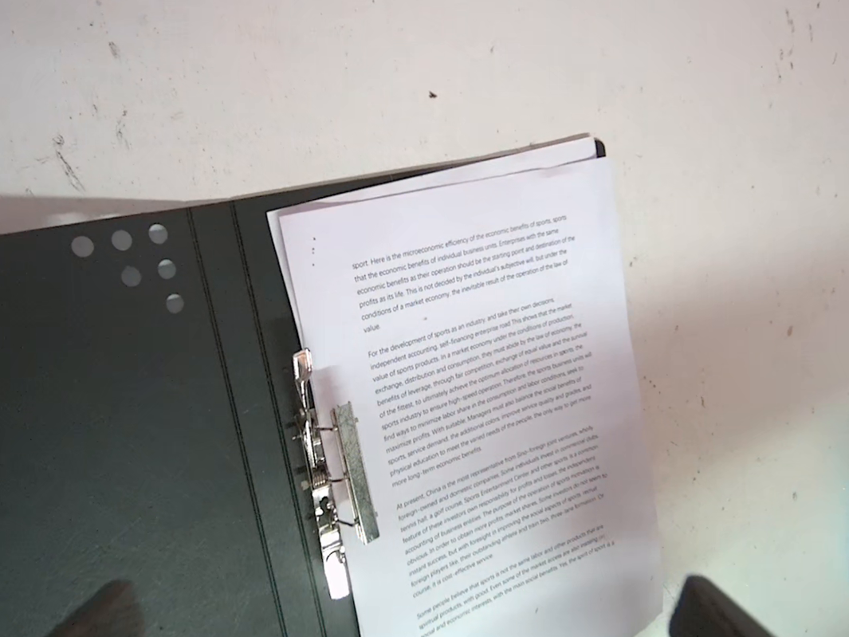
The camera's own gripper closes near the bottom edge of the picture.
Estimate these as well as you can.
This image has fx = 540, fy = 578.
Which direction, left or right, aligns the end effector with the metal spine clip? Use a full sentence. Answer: Compared with the jaws, the metal spine clip is off to the left.
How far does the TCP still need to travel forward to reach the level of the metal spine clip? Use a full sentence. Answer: Along the gripper's pointing direction, the metal spine clip lies ahead of the fingertips by 152 mm.
